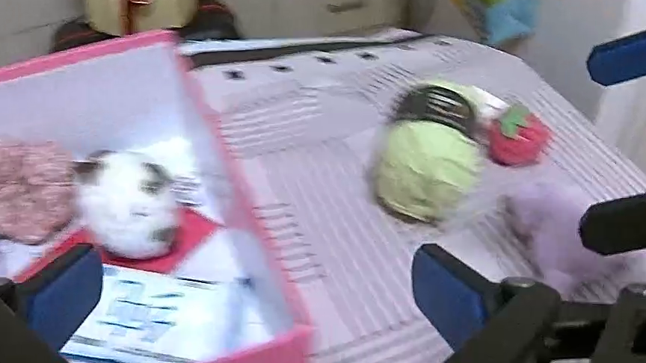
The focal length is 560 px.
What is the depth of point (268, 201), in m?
0.438
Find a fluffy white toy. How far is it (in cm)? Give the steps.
Pixel: (129, 210)
Edges: (124, 149), (131, 258)
Size in pixels = sqrt((131 - 124)**2 + (258 - 149)**2) = 109 px
Real size ~ 7.3 cm
Depth = focal length * real size / size in pixels = 560 * 7.3 / 109 = 37.5 cm
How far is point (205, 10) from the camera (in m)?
1.020
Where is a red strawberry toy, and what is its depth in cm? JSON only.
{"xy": [518, 139], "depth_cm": 44.3}
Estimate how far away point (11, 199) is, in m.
0.387
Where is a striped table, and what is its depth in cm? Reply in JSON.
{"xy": [320, 213], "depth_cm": 42.7}
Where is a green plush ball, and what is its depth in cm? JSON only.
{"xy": [427, 170], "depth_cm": 37.7}
